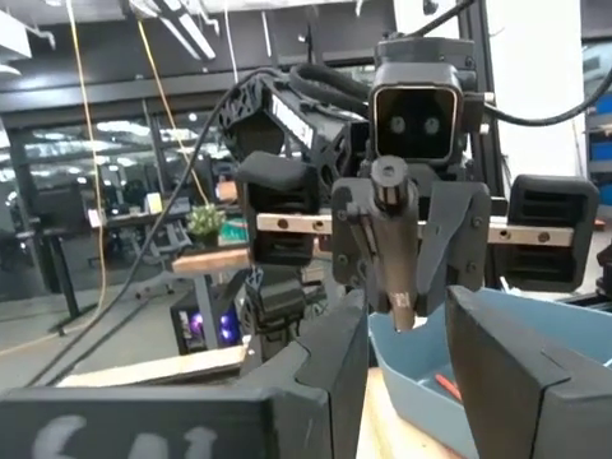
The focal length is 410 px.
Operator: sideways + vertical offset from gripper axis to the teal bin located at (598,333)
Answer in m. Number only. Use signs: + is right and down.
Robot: +0.242, +0.200
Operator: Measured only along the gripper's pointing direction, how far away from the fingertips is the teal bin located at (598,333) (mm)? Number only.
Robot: 287
